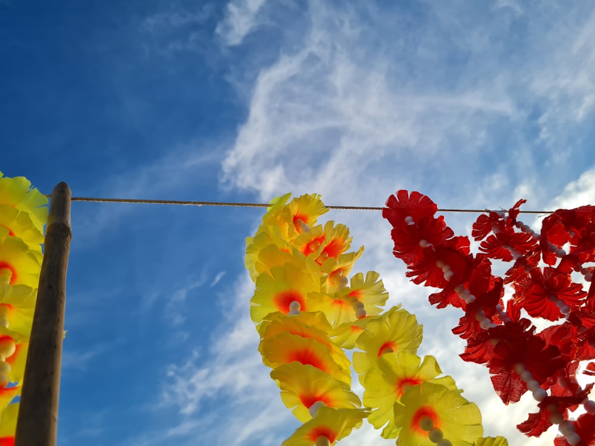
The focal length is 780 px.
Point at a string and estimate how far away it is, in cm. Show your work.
Position in the image: (263, 204)
Edge pixels: (45, 194), (552, 211)
Size in the image = sqrt((552 - 45)^2 + (211 - 194)^2) = 507 px
True size ≈ 56.7 cm
Distance = focal length * true size / size in the image = 780 * 56.7 / 507 = 87.2 cm
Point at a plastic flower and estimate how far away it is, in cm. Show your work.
Position in the image: (397, 385)
Edge pixels: (368, 417), (432, 356)
Size in the image = sqrt((432 - 368)^2 + (417 - 356)^2) = 88 px
True size ≈ 7.2 cm
Distance = focal length * true size / size in the image = 780 * 7.2 / 88 = 63.8 cm
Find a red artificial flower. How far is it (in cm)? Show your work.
Position in the image: (548, 292)
Edge pixels: (514, 292), (586, 293)
Size in the image = sqrt((586 - 514)^2 + (293 - 292)^2) = 72 px
True size ≈ 7.5 cm
Distance = focal length * true size / size in the image = 780 * 7.5 / 72 = 81.2 cm
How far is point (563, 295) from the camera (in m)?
0.808
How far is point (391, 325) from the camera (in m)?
0.660
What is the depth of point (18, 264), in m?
0.709
